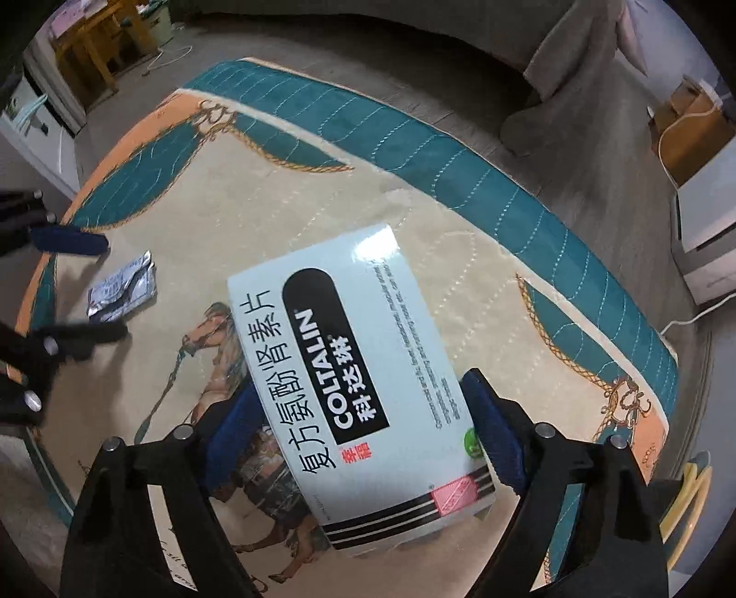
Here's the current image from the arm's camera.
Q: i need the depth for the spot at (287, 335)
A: About 9.6 cm.
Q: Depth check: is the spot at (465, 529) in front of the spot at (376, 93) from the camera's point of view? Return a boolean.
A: True
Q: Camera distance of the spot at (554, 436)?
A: The spot at (554, 436) sits about 6.3 cm away.
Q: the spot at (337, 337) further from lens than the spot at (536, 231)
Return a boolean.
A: False
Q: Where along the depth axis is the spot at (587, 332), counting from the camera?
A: Close to 11.4 cm.
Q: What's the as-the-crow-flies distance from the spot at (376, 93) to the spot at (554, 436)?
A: Approximately 62.6 cm.
